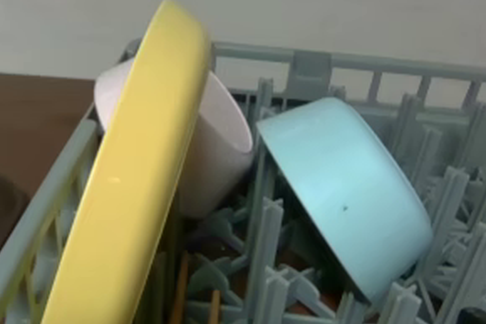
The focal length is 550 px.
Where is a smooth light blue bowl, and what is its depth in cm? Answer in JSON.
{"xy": [349, 205], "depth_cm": 25.9}
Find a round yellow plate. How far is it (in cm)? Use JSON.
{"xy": [116, 247], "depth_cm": 14.4}
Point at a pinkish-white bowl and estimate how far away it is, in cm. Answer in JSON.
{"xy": [217, 138], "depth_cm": 32.8}
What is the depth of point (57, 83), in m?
0.611
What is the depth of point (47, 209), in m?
0.247
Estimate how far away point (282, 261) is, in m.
0.364
